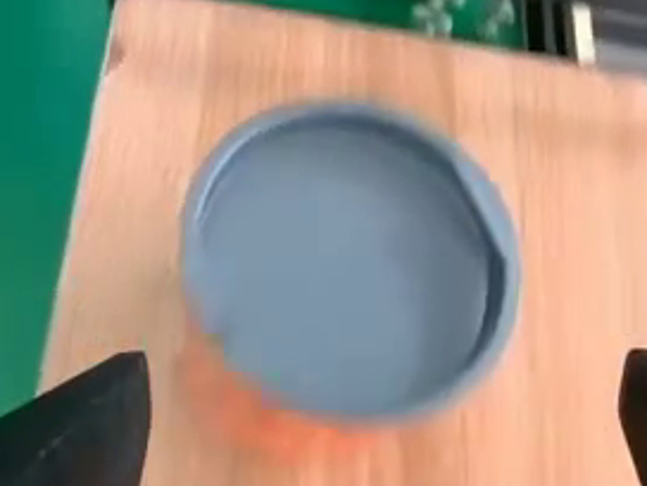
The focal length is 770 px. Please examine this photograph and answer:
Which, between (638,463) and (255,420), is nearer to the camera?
(638,463)

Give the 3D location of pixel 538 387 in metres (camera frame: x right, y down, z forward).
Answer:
(0.058, 0.039, 0.207)

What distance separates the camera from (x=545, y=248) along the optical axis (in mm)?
226

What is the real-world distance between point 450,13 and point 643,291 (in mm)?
250

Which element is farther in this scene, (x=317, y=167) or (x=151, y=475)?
(x=151, y=475)

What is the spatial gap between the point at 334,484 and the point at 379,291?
0.197 feet

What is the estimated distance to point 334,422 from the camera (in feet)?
0.46

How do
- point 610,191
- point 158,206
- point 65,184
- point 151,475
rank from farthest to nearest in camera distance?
point 65,184, point 610,191, point 158,206, point 151,475

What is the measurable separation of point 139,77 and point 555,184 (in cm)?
12.7

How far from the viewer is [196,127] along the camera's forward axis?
0.718ft

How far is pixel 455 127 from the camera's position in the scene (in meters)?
0.24

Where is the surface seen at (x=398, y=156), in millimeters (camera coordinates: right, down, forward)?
(16, -18, 163)

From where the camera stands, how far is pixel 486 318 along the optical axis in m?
0.15

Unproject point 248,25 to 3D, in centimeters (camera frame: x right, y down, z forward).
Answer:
(-2.2, -6.5, 23.6)

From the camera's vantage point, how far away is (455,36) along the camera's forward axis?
0.43 m

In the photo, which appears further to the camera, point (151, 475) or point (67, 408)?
point (151, 475)

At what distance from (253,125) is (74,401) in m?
0.08

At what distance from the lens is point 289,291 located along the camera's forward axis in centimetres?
14.7

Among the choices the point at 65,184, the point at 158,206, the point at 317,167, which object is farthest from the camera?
the point at 65,184

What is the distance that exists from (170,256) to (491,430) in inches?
3.73

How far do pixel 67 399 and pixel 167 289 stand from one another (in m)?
0.11

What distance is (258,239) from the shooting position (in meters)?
0.15

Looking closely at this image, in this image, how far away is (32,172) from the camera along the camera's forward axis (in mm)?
359
